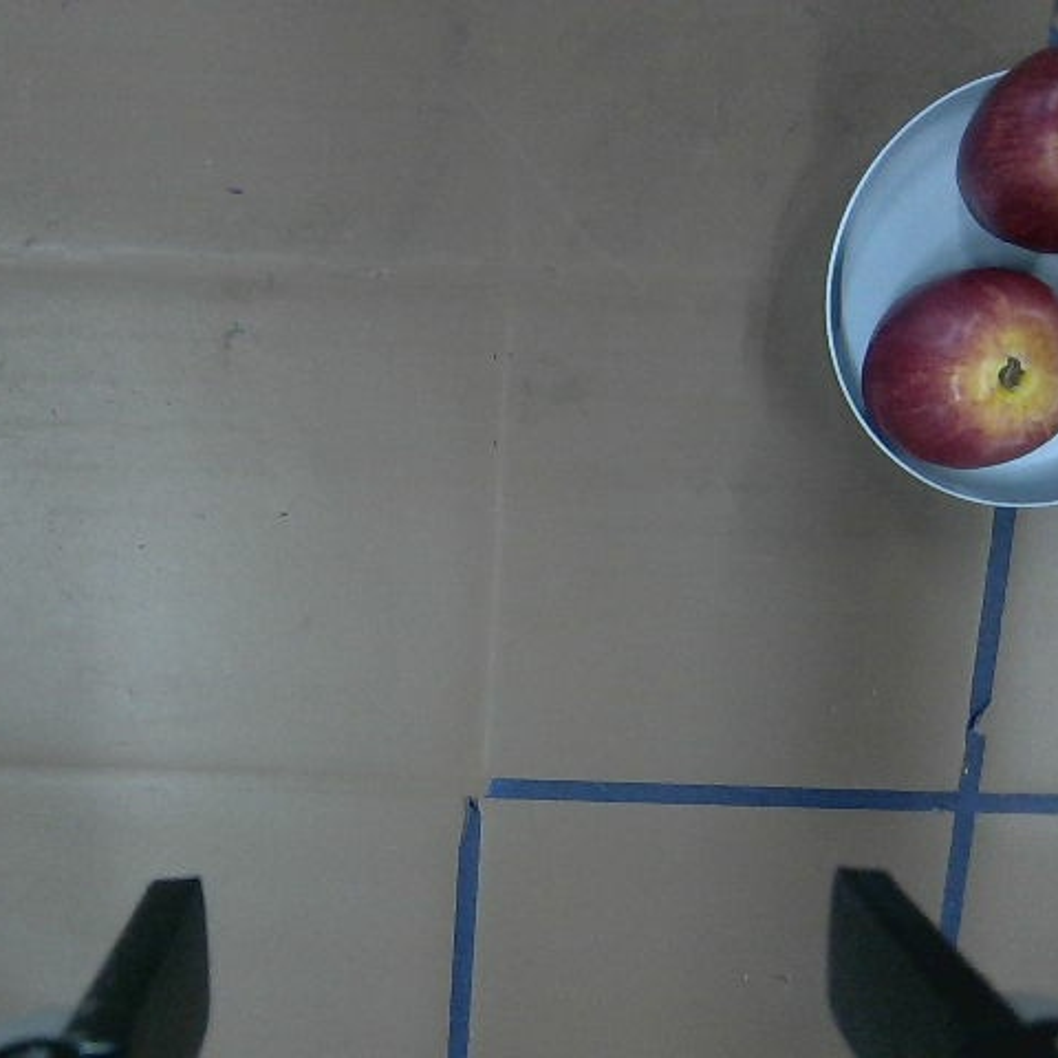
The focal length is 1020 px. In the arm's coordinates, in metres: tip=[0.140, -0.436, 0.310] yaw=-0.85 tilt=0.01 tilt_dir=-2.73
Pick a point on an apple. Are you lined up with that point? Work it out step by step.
Apple: pixel (1045, 164)
Spot straight below the gripper: (467, 586)
Offset right in the picture: about 0.217 m
Offset up in the picture: about 0.168 m
Picture right, in the arm's axes = (cos(yaw), sin(yaw)) = (cos(-0.85), sin(-0.85)) = (0.660, -0.751)
Picture up, in the arm's axes = (-sin(yaw), cos(yaw)) = (0.751, 0.660)
Move = offset right * picture right + offset up * picture up = 0.217 * (0.660, -0.751) + 0.168 * (0.751, 0.660) = (0.269, -0.052) m
Target = tip + move = (0.140, -0.436) + (0.269, -0.052) = (0.409, -0.488) m
Distance to move = sqrt(0.269^2 + (-0.052)^2) = 0.274 m
Lined up (within 0.02 m)? 0.274 >= 0.02, so no
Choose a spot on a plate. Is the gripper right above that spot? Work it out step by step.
Plate: pixel (909, 230)
Spot straight below the gripper: (467, 586)
Offset right in the picture: about 0.195 m
Offset up in the picture: about 0.155 m
Picture right, in the arm's axes = (cos(yaw), sin(yaw)) = (cos(-0.85), sin(-0.85)) = (0.660, -0.751)
Picture up, in the arm's axes = (-sin(yaw), cos(yaw)) = (0.751, 0.660)
Move = offset right * picture right + offset up * picture up = 0.195 * (0.660, -0.751) + 0.155 * (0.751, 0.660) = (0.245, -0.044) m
Target = tip + move = (0.140, -0.436) + (0.245, -0.044) = (0.385, -0.480) m
Distance to move = sqrt(0.245^2 + (-0.044)^2) = 0.249 m
Lined up (within 0.02 m)? 0.249 >= 0.02, so no
